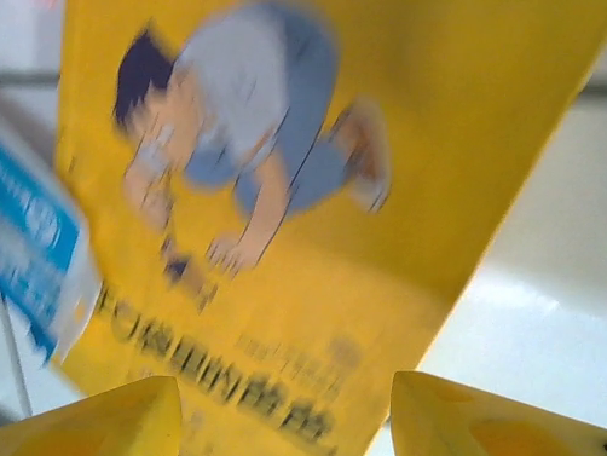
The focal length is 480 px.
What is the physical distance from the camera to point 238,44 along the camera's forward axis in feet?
0.398

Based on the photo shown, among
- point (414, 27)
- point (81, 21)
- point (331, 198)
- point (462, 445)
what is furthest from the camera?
point (81, 21)

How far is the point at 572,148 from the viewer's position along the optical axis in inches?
4.19

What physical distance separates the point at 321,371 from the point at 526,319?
0.057m

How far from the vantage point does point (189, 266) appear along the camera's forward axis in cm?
15.4

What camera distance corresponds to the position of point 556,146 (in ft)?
0.353

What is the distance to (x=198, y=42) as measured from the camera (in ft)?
0.417

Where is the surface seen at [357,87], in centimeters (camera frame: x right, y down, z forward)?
(1.2, -3.2, 11.1)

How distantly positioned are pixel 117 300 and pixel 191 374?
0.040 metres

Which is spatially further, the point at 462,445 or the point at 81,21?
the point at 81,21

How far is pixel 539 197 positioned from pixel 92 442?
0.103 metres

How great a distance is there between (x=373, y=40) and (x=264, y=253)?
0.210ft

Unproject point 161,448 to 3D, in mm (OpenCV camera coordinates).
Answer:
(-24, 38, 80)

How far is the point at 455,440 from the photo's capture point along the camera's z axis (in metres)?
0.066

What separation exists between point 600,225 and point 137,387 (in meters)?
0.102

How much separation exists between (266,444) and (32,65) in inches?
6.48

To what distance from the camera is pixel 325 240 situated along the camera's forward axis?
0.127 m

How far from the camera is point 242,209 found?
0.448ft

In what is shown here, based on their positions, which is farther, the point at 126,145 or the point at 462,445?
the point at 126,145

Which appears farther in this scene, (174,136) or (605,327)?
(174,136)

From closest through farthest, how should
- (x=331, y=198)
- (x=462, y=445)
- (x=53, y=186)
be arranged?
(x=462, y=445)
(x=331, y=198)
(x=53, y=186)

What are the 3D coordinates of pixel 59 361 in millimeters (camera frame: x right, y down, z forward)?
(-110, 60, 209)

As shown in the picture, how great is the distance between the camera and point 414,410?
0.262 feet
